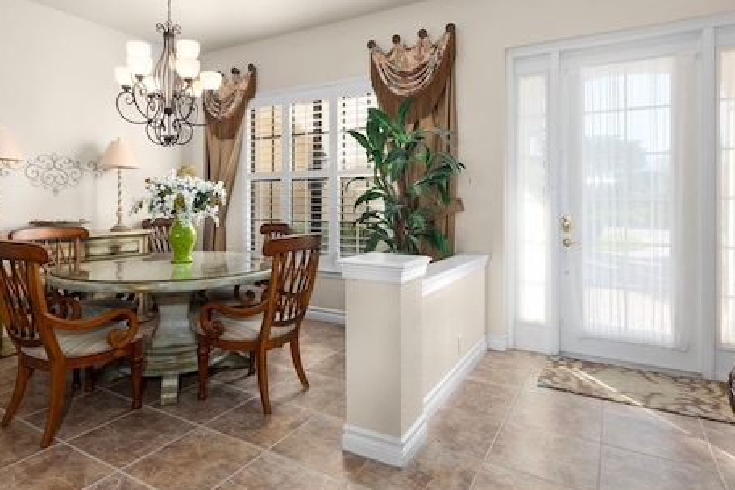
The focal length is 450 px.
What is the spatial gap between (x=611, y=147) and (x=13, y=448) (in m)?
4.05

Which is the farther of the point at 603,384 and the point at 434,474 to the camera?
the point at 603,384

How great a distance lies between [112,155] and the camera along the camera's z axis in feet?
13.9

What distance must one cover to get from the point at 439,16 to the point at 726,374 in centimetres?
337

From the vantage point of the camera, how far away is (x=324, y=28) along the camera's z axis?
433 cm

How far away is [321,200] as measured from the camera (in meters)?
4.61

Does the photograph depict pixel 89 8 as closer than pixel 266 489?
No

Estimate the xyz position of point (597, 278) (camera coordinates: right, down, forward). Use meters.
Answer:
(1.71, 0.23, 3.49)

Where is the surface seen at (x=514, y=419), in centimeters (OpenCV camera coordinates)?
(81, 95, 261)

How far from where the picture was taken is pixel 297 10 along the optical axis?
3.97 meters

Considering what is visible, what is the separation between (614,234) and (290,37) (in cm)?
354

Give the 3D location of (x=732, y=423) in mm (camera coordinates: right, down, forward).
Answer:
(1954, 942, 2594)

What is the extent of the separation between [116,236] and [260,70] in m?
2.26

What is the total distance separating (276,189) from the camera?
4.90 metres

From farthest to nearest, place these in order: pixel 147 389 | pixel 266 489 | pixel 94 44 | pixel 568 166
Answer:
pixel 94 44
pixel 568 166
pixel 147 389
pixel 266 489

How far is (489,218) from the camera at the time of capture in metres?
3.70

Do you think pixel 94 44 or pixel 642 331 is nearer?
pixel 642 331

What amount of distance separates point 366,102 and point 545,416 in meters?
2.99

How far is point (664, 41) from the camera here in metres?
3.14

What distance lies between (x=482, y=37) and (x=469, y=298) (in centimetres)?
211

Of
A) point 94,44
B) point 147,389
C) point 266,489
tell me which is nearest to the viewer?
point 266,489

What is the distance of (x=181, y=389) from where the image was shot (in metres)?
2.93

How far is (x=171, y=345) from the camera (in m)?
2.92
